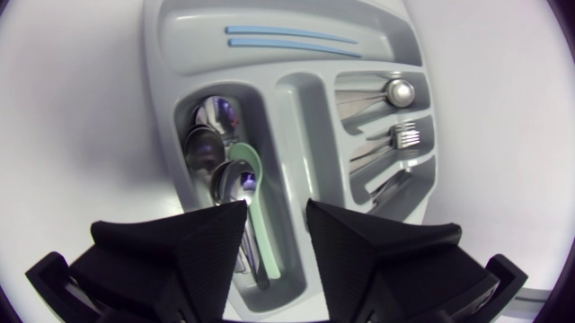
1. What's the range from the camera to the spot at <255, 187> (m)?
About 0.140 m.
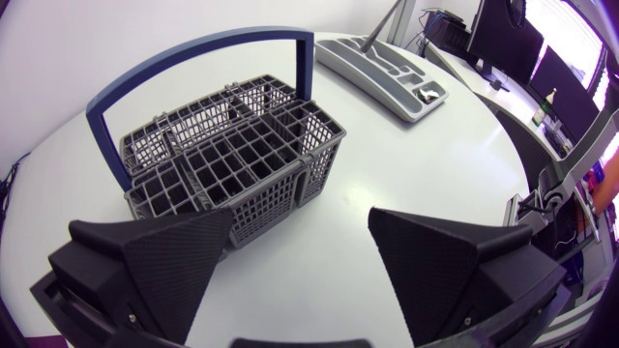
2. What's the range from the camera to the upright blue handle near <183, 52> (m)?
About 0.121 m.
